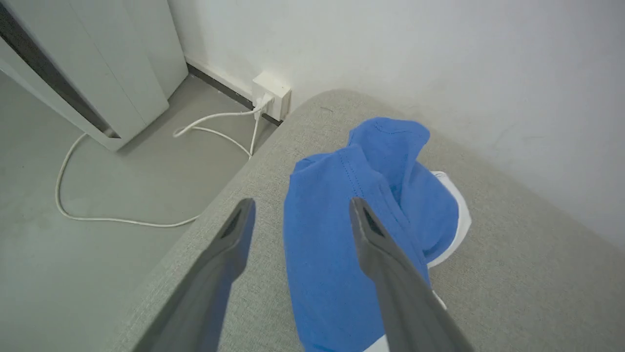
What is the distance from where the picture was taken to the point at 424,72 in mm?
417

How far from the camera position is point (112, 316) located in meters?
0.490

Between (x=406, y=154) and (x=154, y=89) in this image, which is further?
(x=154, y=89)

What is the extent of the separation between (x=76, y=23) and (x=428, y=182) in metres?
0.600

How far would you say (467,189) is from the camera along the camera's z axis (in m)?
0.320

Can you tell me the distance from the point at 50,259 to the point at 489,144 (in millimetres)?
967

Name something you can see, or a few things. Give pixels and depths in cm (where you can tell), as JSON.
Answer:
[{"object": "wall socket", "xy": [272, 90], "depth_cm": 63.6}, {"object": "white cable", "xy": [156, 226]}]

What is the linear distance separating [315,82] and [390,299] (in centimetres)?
55.3

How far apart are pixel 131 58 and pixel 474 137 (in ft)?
2.421

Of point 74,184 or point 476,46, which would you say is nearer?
point 476,46

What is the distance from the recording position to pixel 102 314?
489mm

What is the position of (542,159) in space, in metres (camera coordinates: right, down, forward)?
(0.414, -0.020, 0.413)

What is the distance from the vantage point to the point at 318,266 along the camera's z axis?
0.192 meters

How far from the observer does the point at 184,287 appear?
6.5 cm

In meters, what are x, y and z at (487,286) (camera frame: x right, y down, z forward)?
(0.191, 0.125, 0.253)

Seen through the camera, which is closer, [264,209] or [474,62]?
[264,209]

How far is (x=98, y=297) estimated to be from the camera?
0.503m

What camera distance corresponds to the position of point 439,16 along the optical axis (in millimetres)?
345
